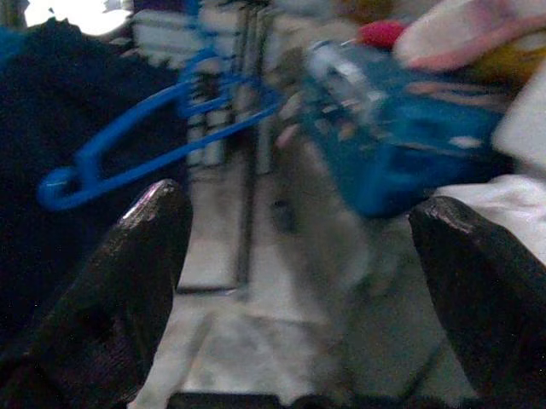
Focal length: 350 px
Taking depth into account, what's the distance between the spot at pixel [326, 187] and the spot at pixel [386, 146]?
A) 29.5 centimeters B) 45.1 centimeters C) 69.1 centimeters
A

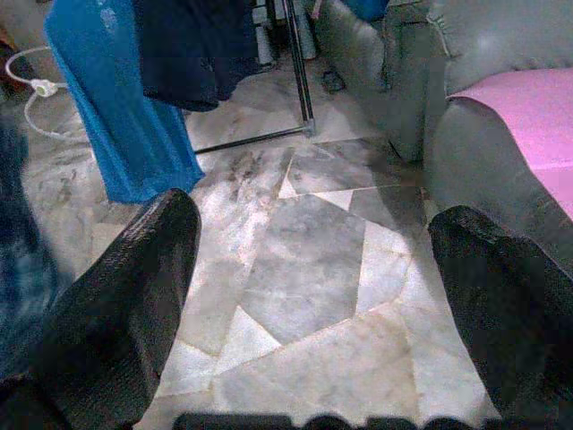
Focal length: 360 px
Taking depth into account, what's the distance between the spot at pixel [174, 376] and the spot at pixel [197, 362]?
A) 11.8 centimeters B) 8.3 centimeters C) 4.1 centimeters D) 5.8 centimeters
D

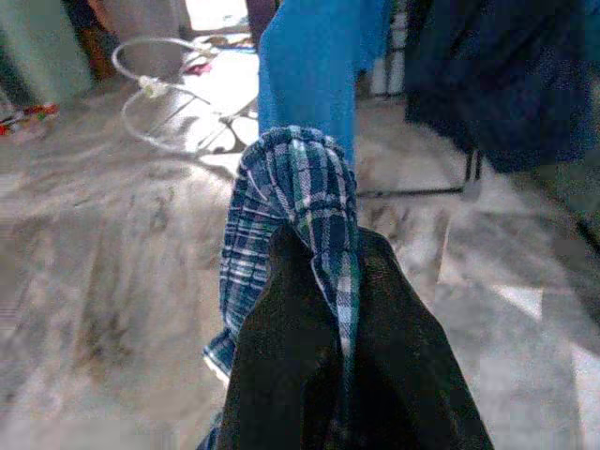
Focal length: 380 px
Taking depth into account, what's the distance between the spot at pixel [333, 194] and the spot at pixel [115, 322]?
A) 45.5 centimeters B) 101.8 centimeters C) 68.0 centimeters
B

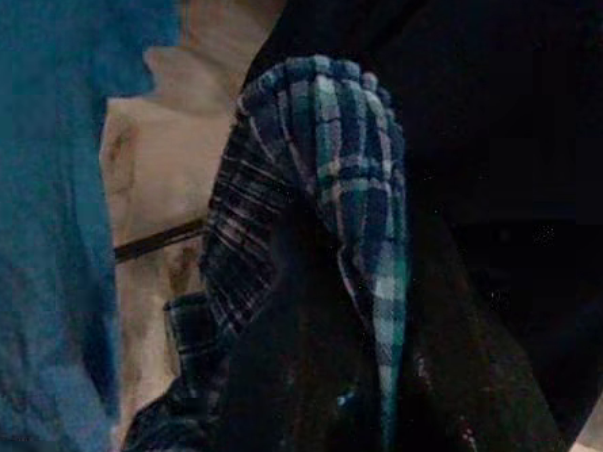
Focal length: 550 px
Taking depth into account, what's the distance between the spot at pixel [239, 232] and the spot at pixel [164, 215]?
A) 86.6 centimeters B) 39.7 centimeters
A

